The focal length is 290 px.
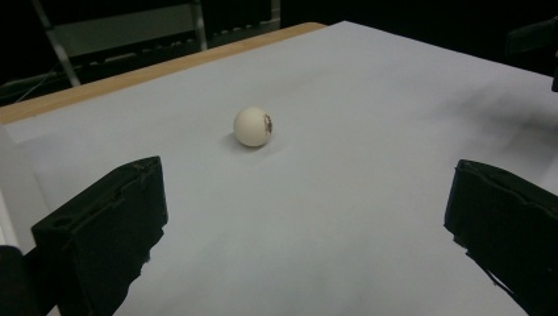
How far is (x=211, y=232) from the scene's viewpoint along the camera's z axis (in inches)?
8.62

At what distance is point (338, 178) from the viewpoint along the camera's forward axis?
0.266 meters

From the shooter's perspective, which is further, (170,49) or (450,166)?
(170,49)

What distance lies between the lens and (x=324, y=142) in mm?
307

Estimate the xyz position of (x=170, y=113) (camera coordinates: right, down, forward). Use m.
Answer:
(-0.131, -0.054, 0.345)

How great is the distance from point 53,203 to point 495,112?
49.1cm

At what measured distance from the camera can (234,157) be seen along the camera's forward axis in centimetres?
28.7

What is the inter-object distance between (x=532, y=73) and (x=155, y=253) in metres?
0.592

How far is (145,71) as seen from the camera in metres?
0.474

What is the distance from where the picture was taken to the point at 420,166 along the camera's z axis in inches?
11.08

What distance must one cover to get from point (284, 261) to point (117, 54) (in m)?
1.772

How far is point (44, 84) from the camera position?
1.628 metres

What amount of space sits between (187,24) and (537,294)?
1.800 meters

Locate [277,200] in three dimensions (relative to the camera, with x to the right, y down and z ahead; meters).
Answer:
(-0.002, 0.036, 0.245)

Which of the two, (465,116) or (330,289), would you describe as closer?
(330,289)

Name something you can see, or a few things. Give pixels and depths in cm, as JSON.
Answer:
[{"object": "ball", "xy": [253, 125], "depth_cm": 27.4}]

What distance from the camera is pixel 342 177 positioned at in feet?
0.881

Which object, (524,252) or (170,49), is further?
(170,49)
